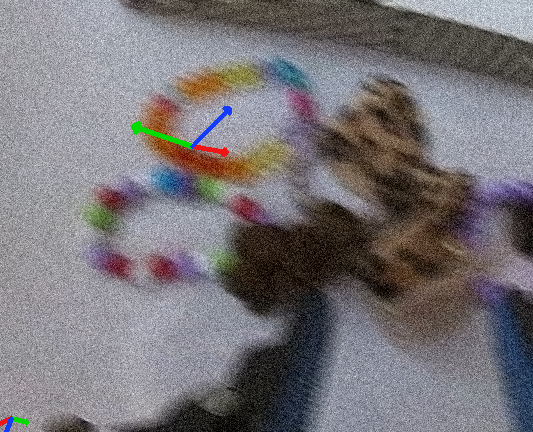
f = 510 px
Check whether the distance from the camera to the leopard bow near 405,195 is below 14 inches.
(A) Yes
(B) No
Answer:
A
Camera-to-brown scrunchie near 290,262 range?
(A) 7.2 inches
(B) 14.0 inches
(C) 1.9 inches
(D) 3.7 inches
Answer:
A
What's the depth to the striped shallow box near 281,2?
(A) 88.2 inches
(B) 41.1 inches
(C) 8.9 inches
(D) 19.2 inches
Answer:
C
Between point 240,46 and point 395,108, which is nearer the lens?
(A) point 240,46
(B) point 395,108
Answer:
B
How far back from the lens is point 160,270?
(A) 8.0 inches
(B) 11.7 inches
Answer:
A
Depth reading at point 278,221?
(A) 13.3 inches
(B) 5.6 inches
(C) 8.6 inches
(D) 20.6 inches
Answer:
C
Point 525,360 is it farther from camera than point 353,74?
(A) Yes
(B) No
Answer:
B
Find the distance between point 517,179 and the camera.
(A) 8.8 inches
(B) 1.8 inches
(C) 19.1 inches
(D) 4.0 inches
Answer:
A
